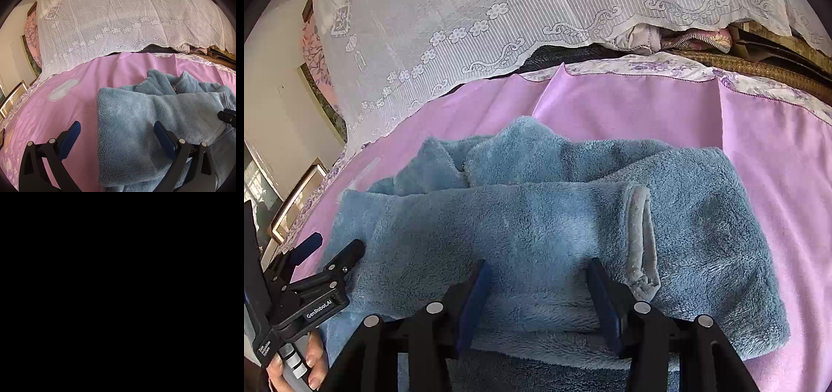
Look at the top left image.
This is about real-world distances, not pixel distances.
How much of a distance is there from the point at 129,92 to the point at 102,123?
0.066 m

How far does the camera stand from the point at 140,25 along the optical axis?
37.6 centimetres

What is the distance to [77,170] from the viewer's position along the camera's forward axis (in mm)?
94

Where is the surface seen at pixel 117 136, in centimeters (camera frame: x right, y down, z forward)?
(0.1, 4.4, 9.4)

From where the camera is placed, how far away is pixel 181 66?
0.900ft

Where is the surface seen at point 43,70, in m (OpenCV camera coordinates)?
(-0.654, -0.236, 0.578)

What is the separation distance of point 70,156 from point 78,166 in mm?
25

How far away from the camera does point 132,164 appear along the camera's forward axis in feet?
0.234

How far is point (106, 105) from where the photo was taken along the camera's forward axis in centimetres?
12.4

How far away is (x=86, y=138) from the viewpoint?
0.141 metres

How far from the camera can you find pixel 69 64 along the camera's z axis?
1.746ft

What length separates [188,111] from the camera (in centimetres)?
10.9

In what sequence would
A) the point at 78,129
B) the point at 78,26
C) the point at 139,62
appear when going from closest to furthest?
the point at 78,129
the point at 139,62
the point at 78,26

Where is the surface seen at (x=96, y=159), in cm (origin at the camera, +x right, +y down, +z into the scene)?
(-3.0, 9.3, 10.8)

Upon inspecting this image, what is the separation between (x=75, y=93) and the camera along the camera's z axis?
0.262 metres

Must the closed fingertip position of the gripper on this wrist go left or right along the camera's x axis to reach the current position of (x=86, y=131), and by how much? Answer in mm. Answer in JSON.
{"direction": "left", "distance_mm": 57}

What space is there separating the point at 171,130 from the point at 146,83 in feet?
0.355

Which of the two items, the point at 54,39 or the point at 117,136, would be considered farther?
the point at 54,39

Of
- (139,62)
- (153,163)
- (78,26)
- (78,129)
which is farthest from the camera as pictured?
(78,26)

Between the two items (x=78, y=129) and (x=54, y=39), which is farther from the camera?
(x=54, y=39)

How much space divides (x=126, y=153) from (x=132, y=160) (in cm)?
1.0

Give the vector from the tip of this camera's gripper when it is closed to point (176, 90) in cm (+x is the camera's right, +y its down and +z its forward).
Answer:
(14.1, -4.9, 5.0)

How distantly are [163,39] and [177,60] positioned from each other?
0.663 ft

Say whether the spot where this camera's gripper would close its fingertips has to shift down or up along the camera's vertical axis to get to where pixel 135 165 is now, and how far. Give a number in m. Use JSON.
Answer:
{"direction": "down", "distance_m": 0.034}

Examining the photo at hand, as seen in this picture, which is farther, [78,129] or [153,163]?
[78,129]

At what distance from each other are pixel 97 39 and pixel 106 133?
20.94 inches

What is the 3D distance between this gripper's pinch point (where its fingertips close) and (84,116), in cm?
9.1
